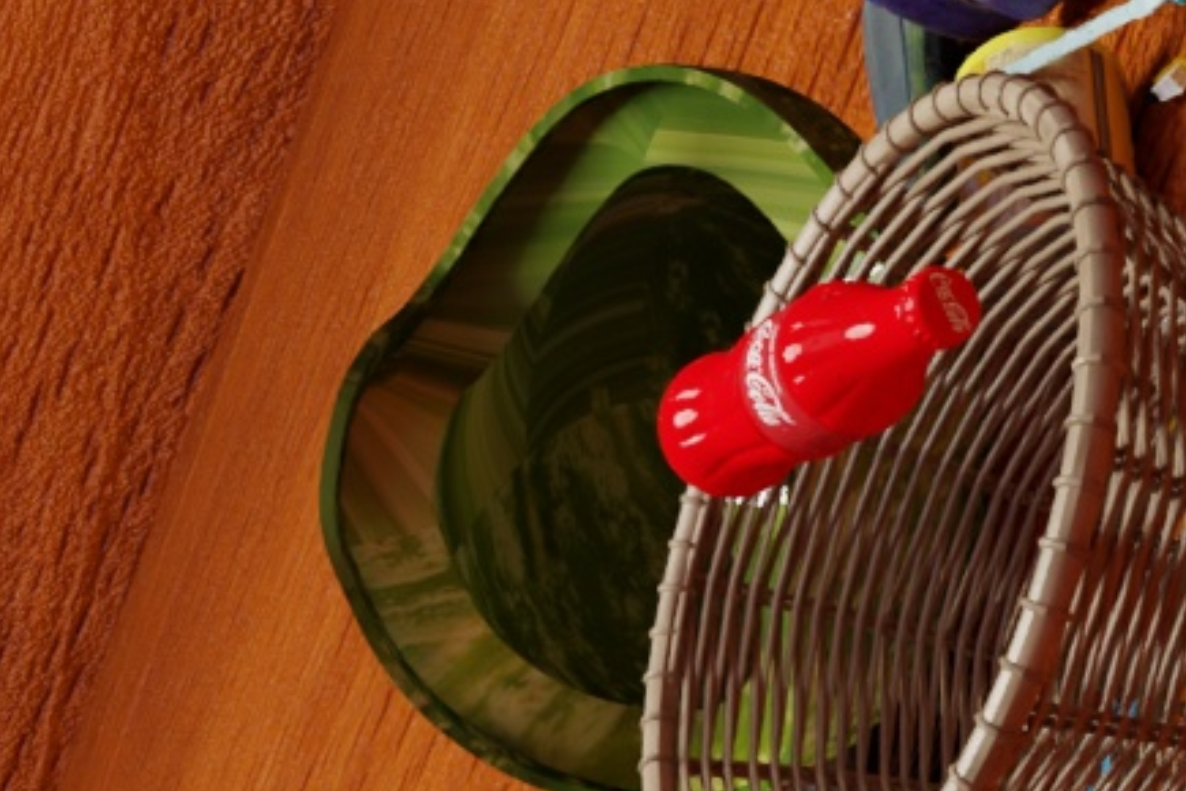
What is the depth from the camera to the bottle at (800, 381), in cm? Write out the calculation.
Edge pixels: (670, 468), (970, 284)
Physical span parallel to the image plane: about 8.1 cm
Span in pixels = sqrt((970 - 670)^2 + (468 - 284)^2) = 352 px
Focal length: about 2500 px
Depth = focal length * physical span / span in pixels = 2500 * 8.1 / 352 = 57.5 cm
